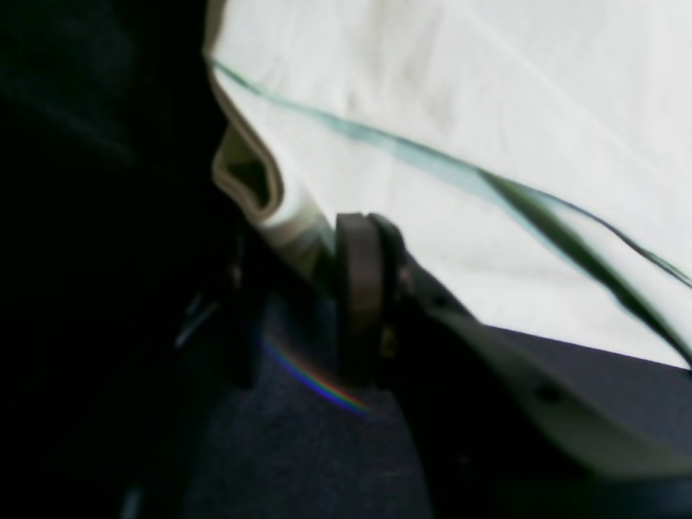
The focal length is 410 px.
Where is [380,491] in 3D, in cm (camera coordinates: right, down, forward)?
(1.2, 8.3, 14.8)

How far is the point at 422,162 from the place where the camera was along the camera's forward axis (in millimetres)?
125

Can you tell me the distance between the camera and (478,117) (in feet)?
0.429

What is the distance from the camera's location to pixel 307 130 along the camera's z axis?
0.109 metres

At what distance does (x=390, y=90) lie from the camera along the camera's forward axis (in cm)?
11.7

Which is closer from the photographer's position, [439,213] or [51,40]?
[51,40]

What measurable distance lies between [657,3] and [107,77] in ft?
0.735

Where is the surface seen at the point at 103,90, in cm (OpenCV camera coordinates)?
(-5.9, -4.1, 9.5)

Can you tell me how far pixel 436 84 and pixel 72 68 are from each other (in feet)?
0.314

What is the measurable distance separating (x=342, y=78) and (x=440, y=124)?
34 millimetres

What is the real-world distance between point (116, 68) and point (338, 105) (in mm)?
56

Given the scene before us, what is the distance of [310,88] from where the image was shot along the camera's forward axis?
10.7 centimetres

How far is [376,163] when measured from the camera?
0.390 feet

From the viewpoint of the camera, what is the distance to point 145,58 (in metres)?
0.098

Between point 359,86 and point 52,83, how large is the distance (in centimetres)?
7.5

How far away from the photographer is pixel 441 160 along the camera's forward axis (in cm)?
12.8

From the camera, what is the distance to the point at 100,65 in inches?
3.69

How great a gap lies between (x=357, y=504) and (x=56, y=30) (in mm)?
165

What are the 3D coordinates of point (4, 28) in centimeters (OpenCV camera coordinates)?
(-7.5, -5.1, 8.4)

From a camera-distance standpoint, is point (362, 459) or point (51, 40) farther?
point (362, 459)
